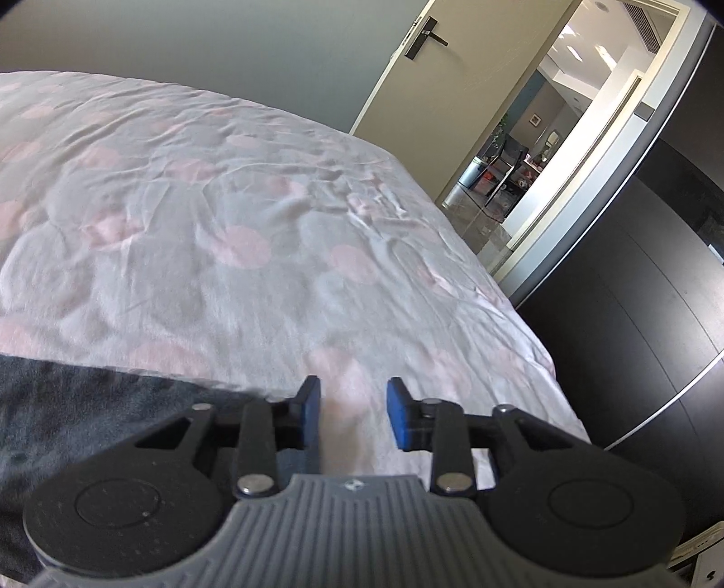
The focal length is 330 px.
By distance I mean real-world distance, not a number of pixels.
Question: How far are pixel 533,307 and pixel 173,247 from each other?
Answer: ~160.4 cm

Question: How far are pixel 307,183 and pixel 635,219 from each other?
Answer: ~140.8 cm

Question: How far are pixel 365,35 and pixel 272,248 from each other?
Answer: ~151.7 cm

